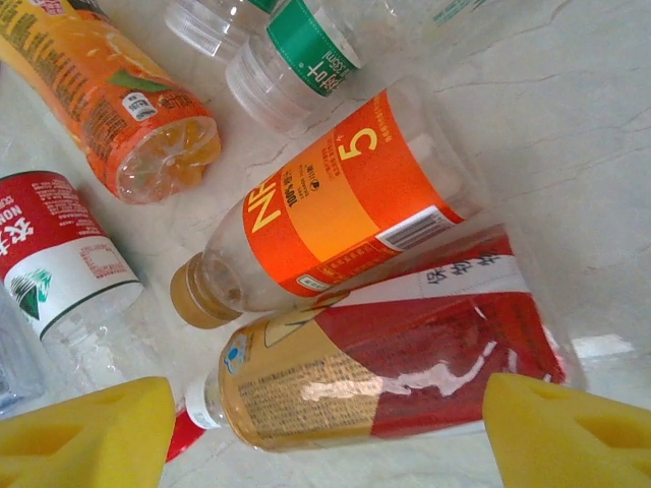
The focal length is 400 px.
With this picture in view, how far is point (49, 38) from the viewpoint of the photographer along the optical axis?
0.190m

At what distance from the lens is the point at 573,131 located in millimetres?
162

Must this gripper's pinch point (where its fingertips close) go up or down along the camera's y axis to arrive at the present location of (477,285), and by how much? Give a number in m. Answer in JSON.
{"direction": "up", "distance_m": 0.022}

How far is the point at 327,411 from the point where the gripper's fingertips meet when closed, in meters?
0.069

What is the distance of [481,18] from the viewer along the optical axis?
168 mm

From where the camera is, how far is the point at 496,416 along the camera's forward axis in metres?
0.086

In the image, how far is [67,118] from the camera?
0.621ft

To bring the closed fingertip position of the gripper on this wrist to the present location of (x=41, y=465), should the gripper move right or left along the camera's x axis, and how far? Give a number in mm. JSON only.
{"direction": "left", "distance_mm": 42}

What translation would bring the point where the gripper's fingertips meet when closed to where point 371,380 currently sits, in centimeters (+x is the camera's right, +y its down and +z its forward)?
(1.7, 1.4, 5.2)

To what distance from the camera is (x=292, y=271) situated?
16.0 cm

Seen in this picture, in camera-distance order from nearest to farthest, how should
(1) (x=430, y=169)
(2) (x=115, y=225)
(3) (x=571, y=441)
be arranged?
(3) (x=571, y=441)
(1) (x=430, y=169)
(2) (x=115, y=225)

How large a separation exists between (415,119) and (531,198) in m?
0.077

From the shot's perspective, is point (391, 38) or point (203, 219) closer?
point (391, 38)

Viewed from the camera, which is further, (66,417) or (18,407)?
(18,407)

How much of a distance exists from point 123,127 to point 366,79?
4.48 inches

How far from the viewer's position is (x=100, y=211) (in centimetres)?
27.7

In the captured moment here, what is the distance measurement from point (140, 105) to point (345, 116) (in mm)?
95

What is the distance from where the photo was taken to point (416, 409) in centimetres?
14.0

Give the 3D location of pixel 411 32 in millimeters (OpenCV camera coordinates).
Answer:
(38, -89, 165)

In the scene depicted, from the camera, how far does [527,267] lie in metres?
0.129

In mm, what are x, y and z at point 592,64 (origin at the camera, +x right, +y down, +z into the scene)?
(107, -71, 156)

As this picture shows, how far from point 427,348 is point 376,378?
0.023 meters

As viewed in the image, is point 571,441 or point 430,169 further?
point 430,169

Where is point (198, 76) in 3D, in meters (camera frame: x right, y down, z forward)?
(-0.070, -0.097, 0.227)

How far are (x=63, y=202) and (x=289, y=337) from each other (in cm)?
17.8

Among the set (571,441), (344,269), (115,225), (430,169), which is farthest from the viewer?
(115,225)
